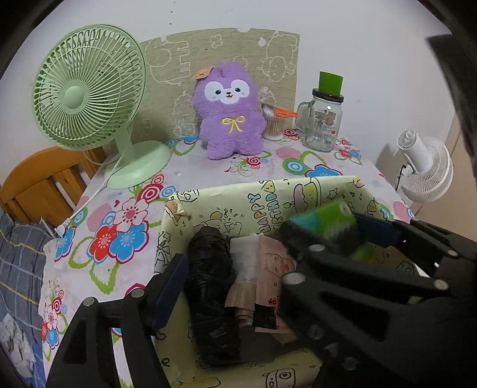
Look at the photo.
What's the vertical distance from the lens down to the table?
about 20 centimeters

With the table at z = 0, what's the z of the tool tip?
about 8 centimeters

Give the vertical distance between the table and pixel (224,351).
about 6 centimeters

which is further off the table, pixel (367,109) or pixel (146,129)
pixel (367,109)

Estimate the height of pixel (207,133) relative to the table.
about 5 centimeters

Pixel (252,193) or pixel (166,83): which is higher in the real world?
pixel (166,83)

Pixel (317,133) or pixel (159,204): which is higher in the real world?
pixel (317,133)

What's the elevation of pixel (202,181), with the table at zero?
about 0 centimeters

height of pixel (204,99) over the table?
about 12 centimeters

